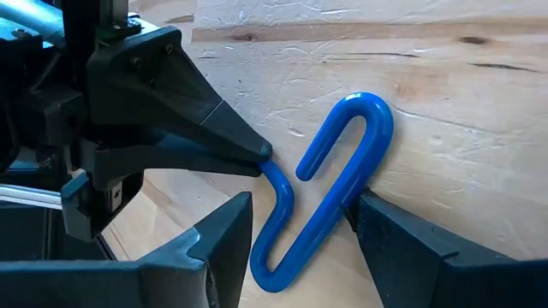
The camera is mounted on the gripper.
the spot at pixel x=360, y=146 z distance from camera	10cm
proximity winner the spot at pixel x=229, y=48 vs the spot at pixel x=213, y=103	the spot at pixel x=213, y=103
camera-to-spot at pixel x=464, y=204 distance	8cm
depth at the spot at pixel x=299, y=163	11cm
the spot at pixel x=524, y=133 camera depth	7cm
the spot at pixel x=492, y=130 distance to camera	7cm
